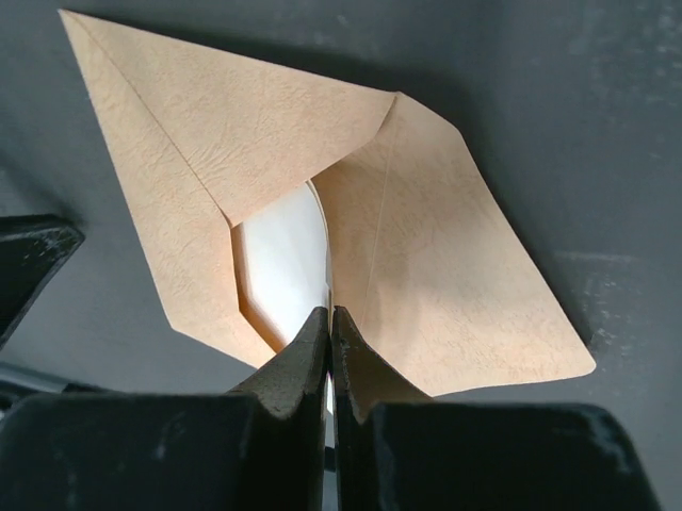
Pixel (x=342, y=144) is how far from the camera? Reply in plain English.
Pixel (x=342, y=144) is at a depth of 130 mm.
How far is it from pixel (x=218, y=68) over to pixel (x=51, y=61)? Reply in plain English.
In the real scene, pixel (x=218, y=68) and pixel (x=51, y=61) are separated by 67 mm, point to point.
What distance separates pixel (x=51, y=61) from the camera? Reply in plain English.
Relative to the camera, pixel (x=51, y=61) sits at a depth of 144 mm.
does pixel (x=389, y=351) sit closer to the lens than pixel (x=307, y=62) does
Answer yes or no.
No
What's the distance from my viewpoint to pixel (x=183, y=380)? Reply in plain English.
Pixel (x=183, y=380) is at a depth of 291 mm.
